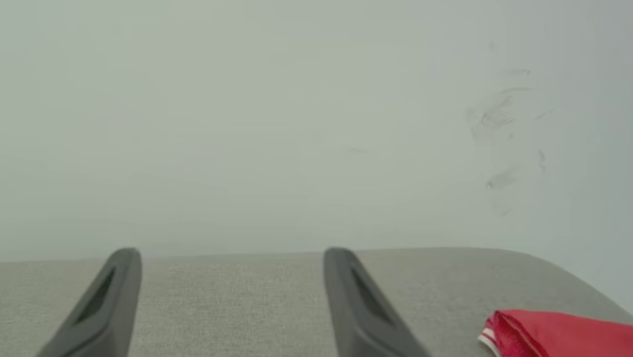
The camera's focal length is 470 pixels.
(1) The surface at (31, 266) or the surface at (432, 213), farther from camera?
Solution: surface at (432, 213)
(2) distance from the surface at (432, 213) to the surface at (377, 161), in m? Just the number.
Solution: 0.114
(3) how far is it the surface at (535, 108) to the surface at (448, 46)
(in m) Just the number.
Solution: 0.144
(4) How far apart are the surface at (466, 178) and the surface at (375, 125) in real space, point to point, in m? Just the number.
Solution: 0.149
(5) Tell me how far into the scene the surface at (466, 178) sits, measured from the camera. (in m) Just the number.
Solution: 0.688
(6) What's the distance from my viewpoint to the surface at (448, 46), in m? Just the number.
Solution: 0.639
(7) Find the depth of the surface at (375, 125). (in m) Just the number.
Solution: 0.654
